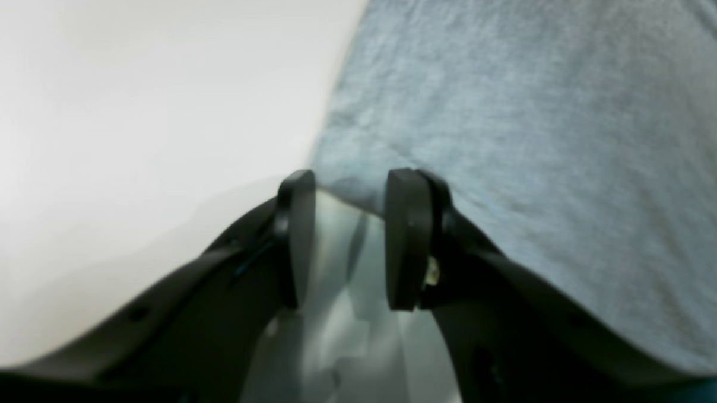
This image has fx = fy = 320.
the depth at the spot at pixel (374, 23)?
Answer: 5.2 in
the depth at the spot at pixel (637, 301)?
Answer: 7.7 in
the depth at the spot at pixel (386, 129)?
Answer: 5.2 in
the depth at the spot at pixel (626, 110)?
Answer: 7.6 in
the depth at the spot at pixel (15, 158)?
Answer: 3.6 in
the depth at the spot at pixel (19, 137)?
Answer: 3.6 in
